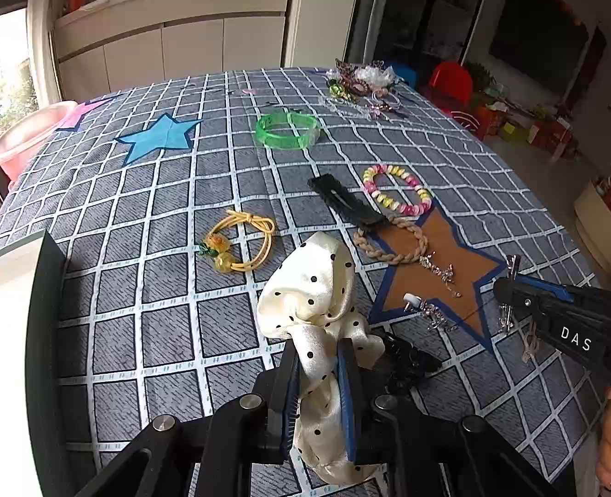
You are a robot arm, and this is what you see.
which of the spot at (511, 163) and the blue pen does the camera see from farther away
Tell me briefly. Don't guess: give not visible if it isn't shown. not visible
